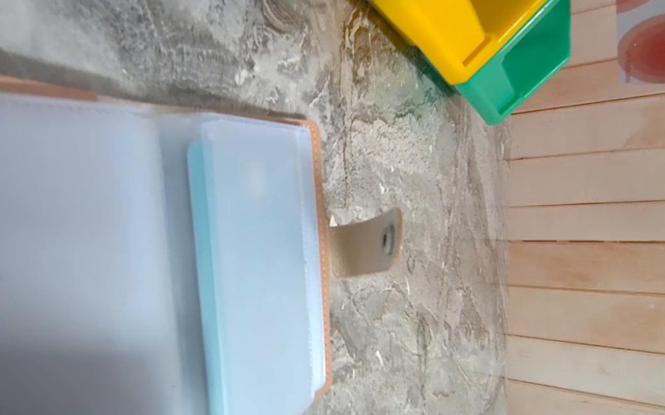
Pixel x=146, y=50 to the red-circle card at pixel x=650, y=8, how far?
Answer:
About 33cm
Now find how far pixel x=390, y=173 is from pixel x=499, y=53.
Answer:
About 9cm
Pixel x=499, y=53: less than 10cm from camera? True or false?
Answer:
False
If I'm looking through this camera, how far away is the red-circle card at pixel x=650, y=8?
Answer:
About 32cm
